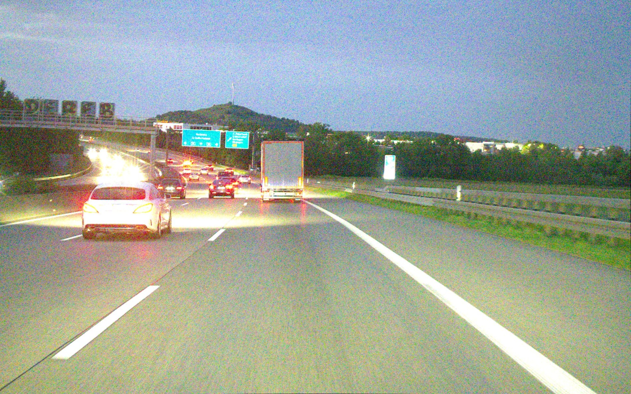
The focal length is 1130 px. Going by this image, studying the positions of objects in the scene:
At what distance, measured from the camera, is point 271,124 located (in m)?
67.6

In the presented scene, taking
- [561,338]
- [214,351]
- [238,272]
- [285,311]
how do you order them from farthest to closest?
1. [238,272]
2. [285,311]
3. [561,338]
4. [214,351]

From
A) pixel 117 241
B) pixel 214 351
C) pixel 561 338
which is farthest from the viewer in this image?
pixel 117 241

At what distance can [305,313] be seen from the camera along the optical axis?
12700 mm

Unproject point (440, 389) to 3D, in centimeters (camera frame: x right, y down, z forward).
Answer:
(93, 143, 823)

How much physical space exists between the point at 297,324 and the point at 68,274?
677cm

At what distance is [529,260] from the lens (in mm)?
20899

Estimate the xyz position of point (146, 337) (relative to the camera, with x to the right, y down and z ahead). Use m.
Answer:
(-1.57, 1.36, 10.60)

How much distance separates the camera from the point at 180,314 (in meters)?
12.4

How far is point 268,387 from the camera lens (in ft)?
26.9

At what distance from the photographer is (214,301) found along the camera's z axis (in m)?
13.8

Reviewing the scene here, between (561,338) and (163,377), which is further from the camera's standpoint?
(561,338)

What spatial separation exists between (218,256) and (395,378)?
1313 centimetres

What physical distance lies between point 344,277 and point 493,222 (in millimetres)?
16511

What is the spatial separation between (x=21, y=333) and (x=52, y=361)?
5.52ft

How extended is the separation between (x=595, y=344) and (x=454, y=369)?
6.80 feet

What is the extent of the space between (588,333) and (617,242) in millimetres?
13774

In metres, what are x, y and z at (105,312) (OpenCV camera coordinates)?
(-2.32, 1.32, 12.51)

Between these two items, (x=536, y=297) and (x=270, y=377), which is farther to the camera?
(x=536, y=297)

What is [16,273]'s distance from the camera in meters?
17.6

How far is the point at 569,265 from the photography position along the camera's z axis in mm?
19783

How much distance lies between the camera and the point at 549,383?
27.5 feet

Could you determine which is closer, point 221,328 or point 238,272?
point 221,328
